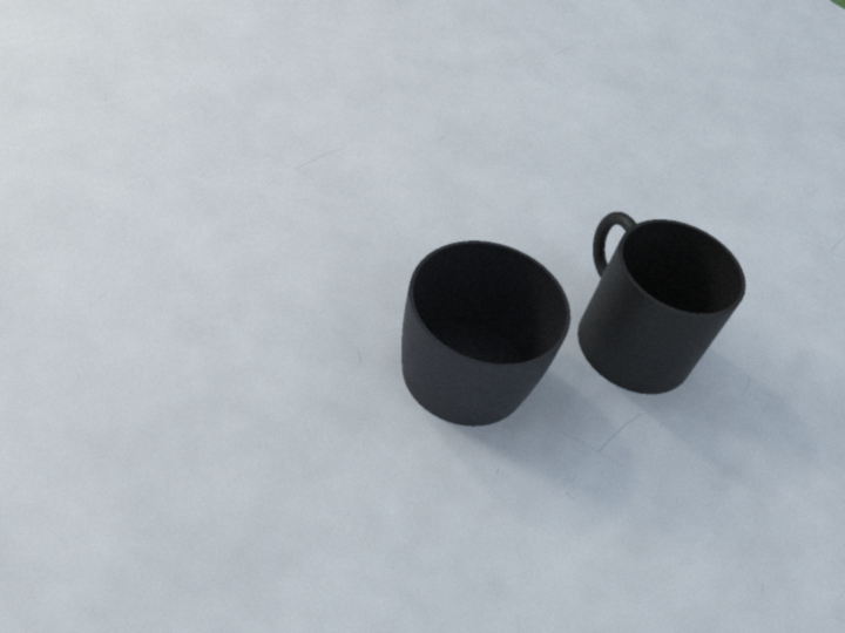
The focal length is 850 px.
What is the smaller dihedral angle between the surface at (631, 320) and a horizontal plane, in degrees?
90
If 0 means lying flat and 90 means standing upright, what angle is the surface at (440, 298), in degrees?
83
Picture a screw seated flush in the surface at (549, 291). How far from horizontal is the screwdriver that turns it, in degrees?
1
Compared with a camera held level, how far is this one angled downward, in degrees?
50
